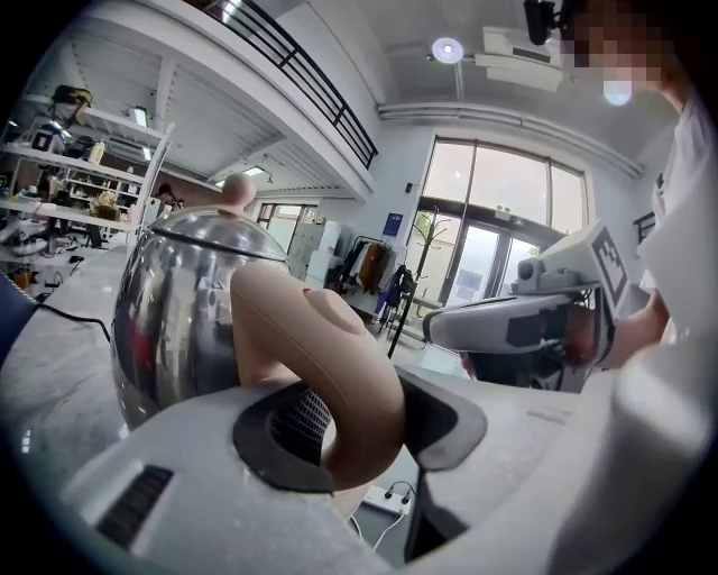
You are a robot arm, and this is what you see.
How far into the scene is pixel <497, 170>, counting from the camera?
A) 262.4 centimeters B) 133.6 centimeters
A

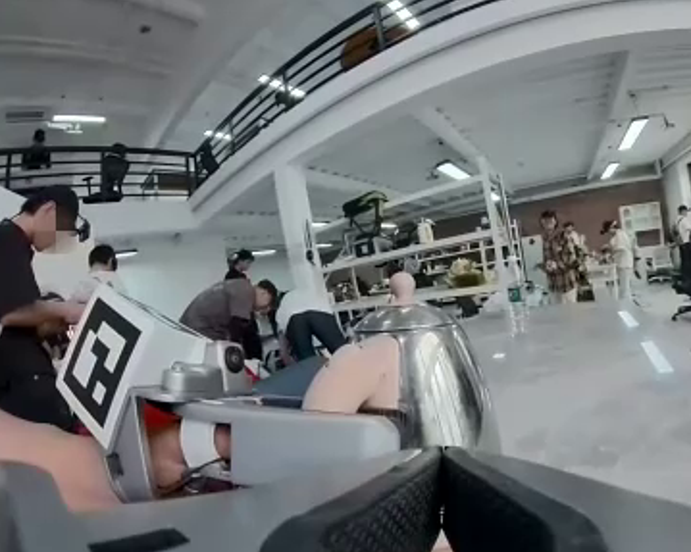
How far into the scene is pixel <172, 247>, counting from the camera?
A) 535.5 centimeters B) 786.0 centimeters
A

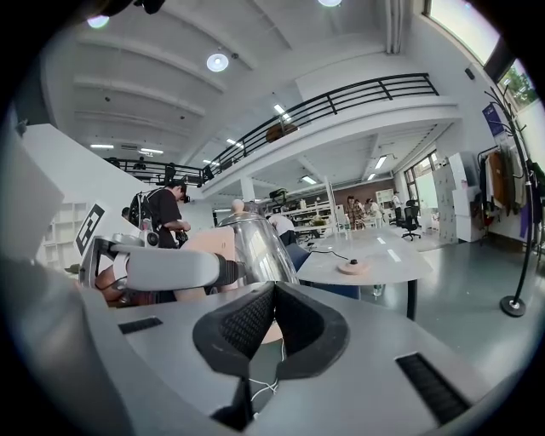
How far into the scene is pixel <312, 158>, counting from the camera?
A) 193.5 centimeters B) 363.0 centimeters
B

